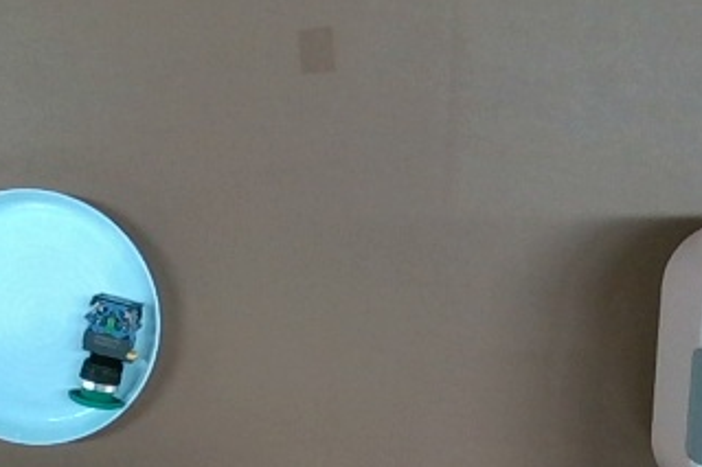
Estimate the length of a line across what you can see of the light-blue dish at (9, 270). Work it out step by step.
Actual size ≈ 18.3 cm
Edge pixels: (32, 189), (32, 443)
Size in pixels = 443 - 189 = 254 px
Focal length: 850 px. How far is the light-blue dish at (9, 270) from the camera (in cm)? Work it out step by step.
Distance from the camera = focal length × actual size / size in pixels = 850 × 18.3 / 254 = 61.2 cm
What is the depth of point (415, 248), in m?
0.598
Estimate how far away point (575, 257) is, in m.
0.594
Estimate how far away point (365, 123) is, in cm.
58.5
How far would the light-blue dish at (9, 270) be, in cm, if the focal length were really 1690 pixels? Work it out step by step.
Distance from the camera = focal length × actual size / size in pixels = 1690 × 18.3 / 254 = 121.8 cm
